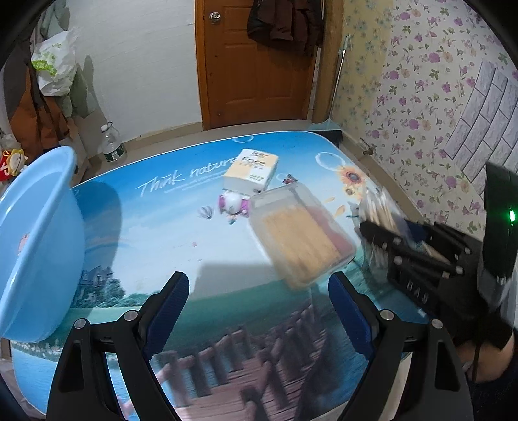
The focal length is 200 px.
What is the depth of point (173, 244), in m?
0.17
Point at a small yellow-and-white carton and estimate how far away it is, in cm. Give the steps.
Position in the image: (251, 173)
Edge pixels: (230, 166), (271, 178)
Size in pixels = sqrt((271 - 230)^2 + (178 - 166)^2) = 43 px
Physical size: about 4.8 cm
Distance from the camera = focal length * physical size / size in pixels = 200 * 4.8 / 43 = 22.3 cm
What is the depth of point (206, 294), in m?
0.15
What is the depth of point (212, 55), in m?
0.95
